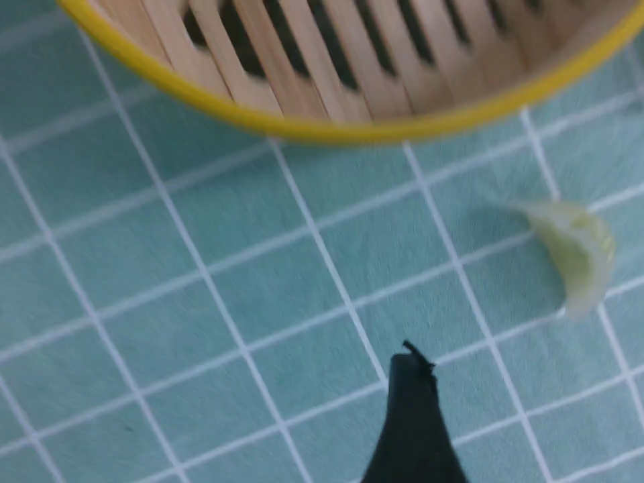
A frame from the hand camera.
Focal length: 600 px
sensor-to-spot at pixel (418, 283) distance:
27.3 cm
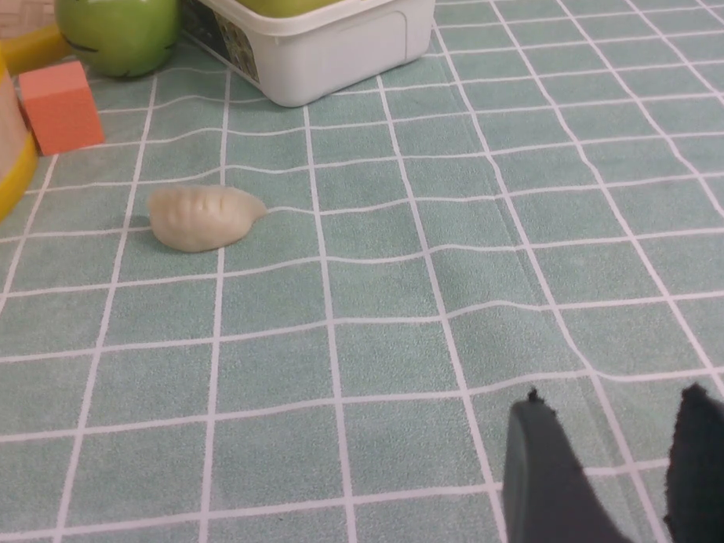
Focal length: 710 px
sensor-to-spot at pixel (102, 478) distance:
24.6 cm
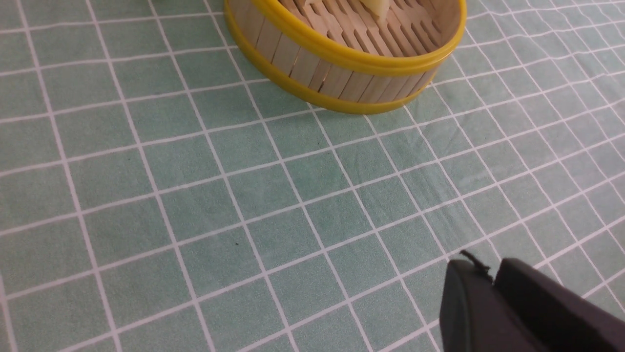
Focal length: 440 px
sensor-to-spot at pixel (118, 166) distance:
30.3 cm
